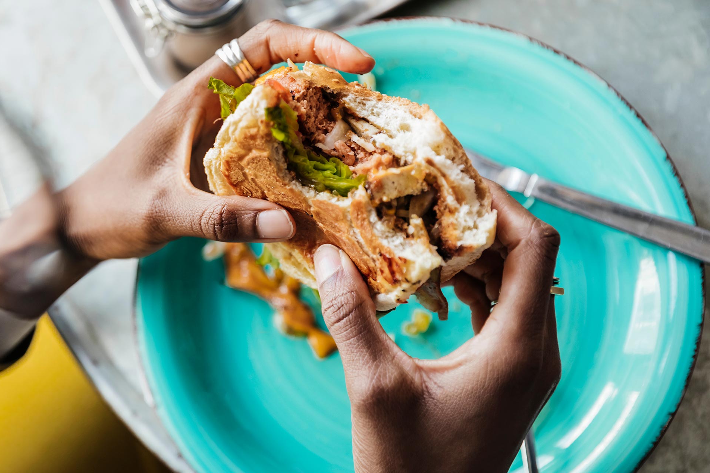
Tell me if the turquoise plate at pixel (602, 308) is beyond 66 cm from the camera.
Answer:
Nope
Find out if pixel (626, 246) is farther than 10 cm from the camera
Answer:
Yep
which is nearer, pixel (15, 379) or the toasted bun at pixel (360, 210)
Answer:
The toasted bun at pixel (360, 210)
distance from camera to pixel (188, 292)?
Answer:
33 cm
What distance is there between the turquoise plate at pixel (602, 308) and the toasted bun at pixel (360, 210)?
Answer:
16 cm
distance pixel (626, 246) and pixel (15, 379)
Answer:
35 cm
